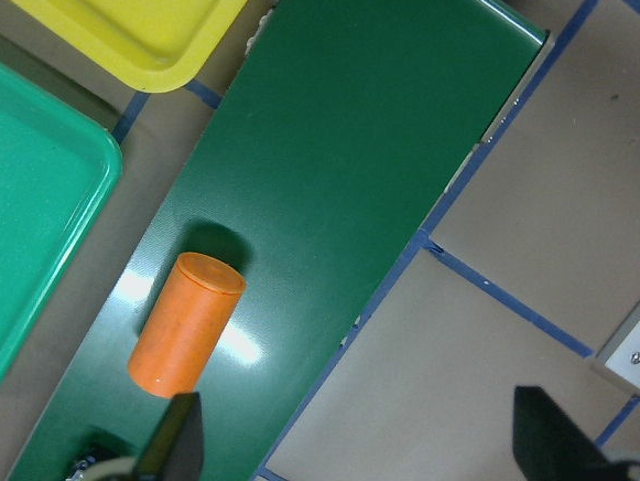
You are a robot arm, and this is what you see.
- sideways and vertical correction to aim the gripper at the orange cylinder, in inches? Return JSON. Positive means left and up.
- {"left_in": 3, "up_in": 0}
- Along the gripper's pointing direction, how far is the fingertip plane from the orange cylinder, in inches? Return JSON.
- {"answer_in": 6}
